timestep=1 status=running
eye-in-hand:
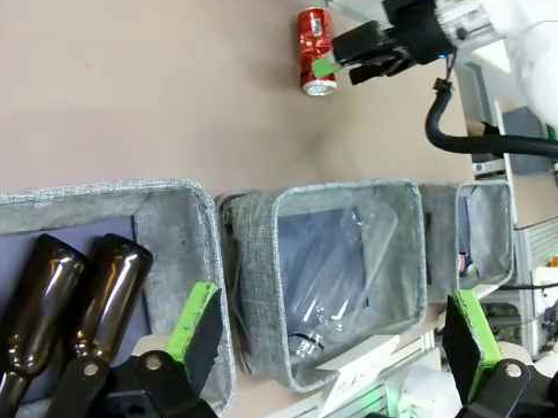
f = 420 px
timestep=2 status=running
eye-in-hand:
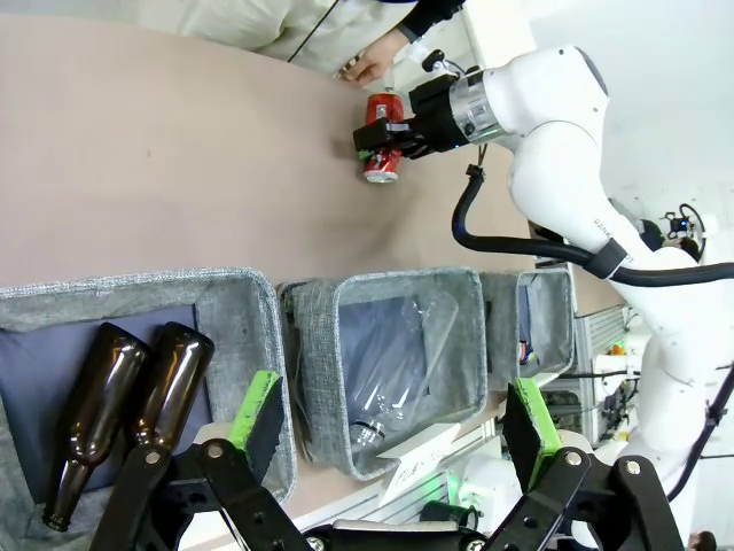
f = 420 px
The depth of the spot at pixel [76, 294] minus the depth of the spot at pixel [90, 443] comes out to -4 centimetres.
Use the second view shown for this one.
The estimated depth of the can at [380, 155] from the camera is 57 centimetres.
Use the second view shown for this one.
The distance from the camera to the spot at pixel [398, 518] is 74 centimetres.
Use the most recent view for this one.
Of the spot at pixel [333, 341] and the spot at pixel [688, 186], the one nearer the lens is the spot at pixel [333, 341].
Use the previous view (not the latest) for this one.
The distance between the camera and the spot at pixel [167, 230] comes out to 40 centimetres.
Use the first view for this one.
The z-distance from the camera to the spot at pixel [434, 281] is 69 centimetres.
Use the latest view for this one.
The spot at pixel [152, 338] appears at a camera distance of 37 centimetres.
